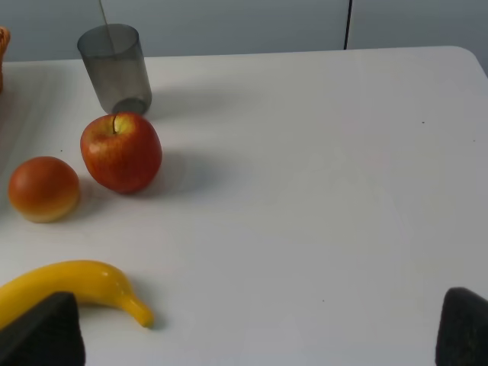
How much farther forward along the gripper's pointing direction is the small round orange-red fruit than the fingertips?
About 300 millimeters, forward only.
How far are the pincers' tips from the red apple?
The fingertips are 347 millimeters from the red apple.
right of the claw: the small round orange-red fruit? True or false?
false
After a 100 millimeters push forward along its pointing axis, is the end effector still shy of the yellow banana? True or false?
true
